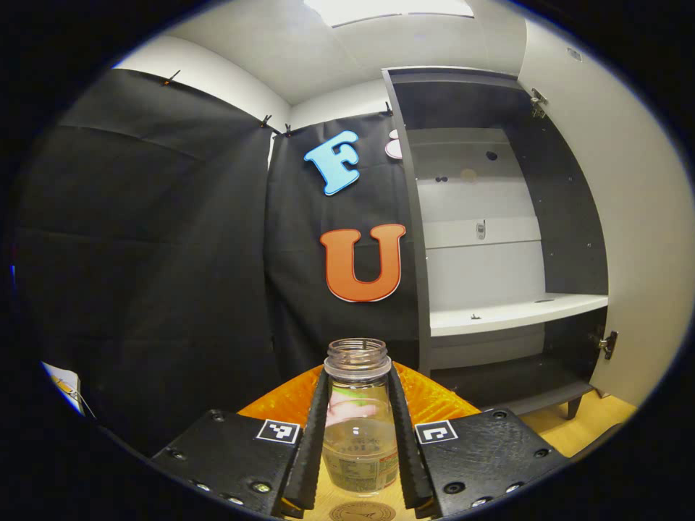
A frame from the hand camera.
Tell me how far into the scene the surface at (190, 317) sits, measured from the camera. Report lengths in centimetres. Its depth is about 62.6 centimetres.
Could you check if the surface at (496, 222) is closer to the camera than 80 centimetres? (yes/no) yes
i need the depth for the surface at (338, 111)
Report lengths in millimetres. Roughly 1394 millimetres.
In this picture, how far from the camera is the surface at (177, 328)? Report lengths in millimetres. Estimated at 585 millimetres.
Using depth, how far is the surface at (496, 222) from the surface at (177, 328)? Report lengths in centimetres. About 101.9 centimetres.
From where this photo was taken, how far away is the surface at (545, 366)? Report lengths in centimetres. It's 33.9 centimetres away.
